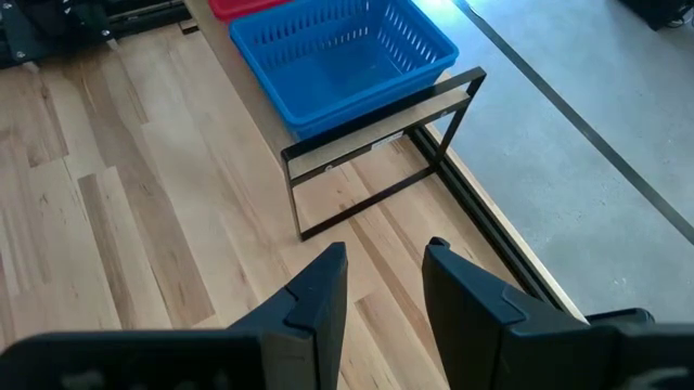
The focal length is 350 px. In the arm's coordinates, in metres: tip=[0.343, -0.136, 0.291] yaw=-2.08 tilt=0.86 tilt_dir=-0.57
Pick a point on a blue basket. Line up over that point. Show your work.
Blue basket: at (343, 54)
Where the gripper would land: (345, 349)
Offset right in the picture ≈ -0.015 m
Offset up in the picture ≈ 0.257 m
Picture right, in the arm's axes = (cos(yaw), sin(yaw)) = (cos(-2.08), sin(-2.08)) = (-0.487, -0.873)
Picture up, in the arm's axes = (-sin(yaw), cos(yaw)) = (0.873, -0.487)
Move = offset right × picture right + offset up × picture up = -0.015 × (-0.487, -0.873) + 0.257 × (0.873, -0.487) = (0.232, -0.112) m
Target = tip + move = (0.343, -0.136) + (0.232, -0.112) = (0.575, -0.248) m
Distance to move = √(0.232² + (-0.112)²) = 0.258 m
Lined up before moving (within 0.02 m)? 0.258 ≥ 0.02, so no
